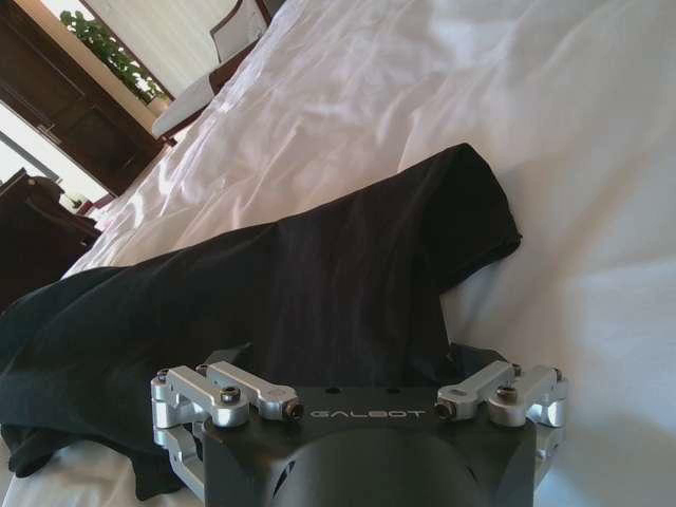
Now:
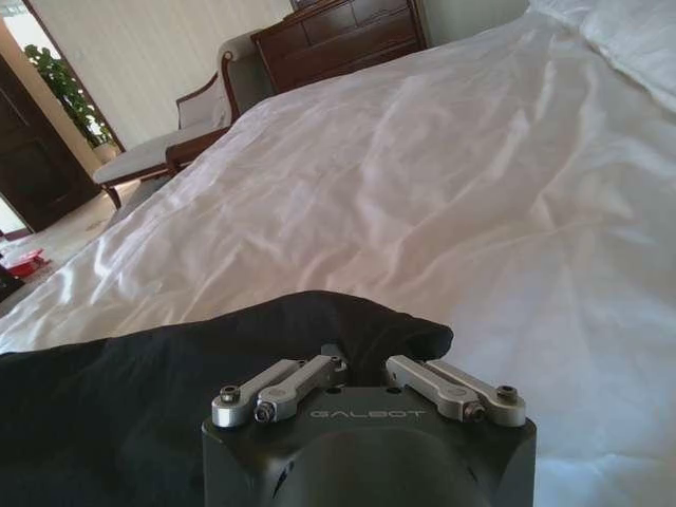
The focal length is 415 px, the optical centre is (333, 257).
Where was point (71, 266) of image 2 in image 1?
[139, 192]
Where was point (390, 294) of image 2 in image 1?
[508, 91]
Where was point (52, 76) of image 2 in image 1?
[91, 40]
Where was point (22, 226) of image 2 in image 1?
[105, 193]
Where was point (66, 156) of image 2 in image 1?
[124, 118]
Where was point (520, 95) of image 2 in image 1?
out of view
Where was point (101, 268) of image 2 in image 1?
[166, 185]
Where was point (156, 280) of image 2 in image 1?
[219, 177]
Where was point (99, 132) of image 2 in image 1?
[148, 87]
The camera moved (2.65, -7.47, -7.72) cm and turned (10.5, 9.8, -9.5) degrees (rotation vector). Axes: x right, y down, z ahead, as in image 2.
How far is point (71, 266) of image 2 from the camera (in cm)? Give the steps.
Same point in image 1: (139, 192)
Lens distortion: small
Corrected for the turn = (139, 192) rotated by (-10.5, -9.8, 9.5) degrees = (58, 226)
Parallax in y = 226 − 266 = -40 px
Pixels from centre = 226 − 257 = -31 px
Depth = (focal length × move down − pixels from centre × move ahead) / parallax = (415 × (-7.47) − (-31) × (-7.72)) / (-40) = (-3100.05 − 239.32) / (-40) = -3339.37 / (-40) = 83.5 cm
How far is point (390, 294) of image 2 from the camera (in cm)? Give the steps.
Same point in image 1: (508, 91)
Lens distortion: small
Corrected for the turn = (508, 91) rotated by (-10.5, -9.8, 9.5) degrees = (440, 202)
Parallax in y = 202 − 294 = -92 px
Pixels from centre = 202 − 257 = -55 px
Depth = (focal length × move down − pixels from centre × move ahead) / parallax = (415 × (-7.47) − (-55) × (-7.72)) / (-92) = (-3100.05 − 424.6) / (-92) = -3524.65 / (-92) = 38.3 cm
